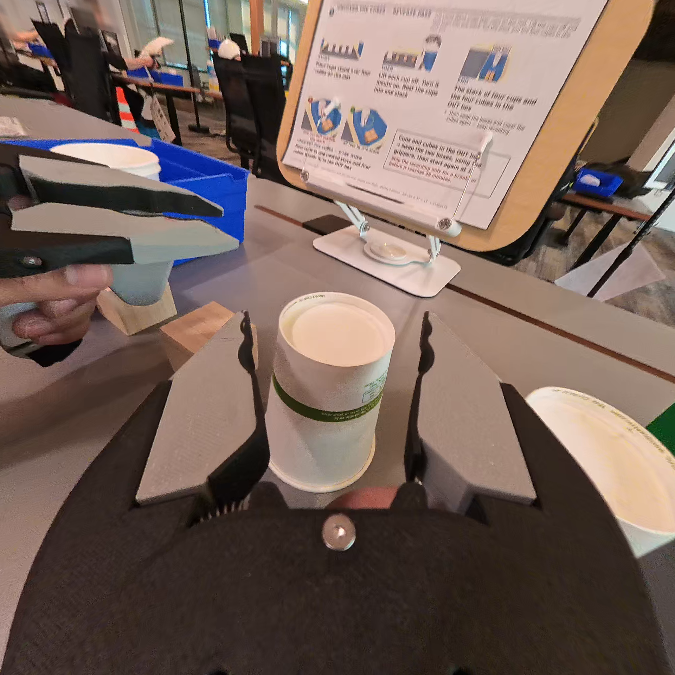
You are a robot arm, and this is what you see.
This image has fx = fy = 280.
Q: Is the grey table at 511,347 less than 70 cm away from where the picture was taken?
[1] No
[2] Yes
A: 2
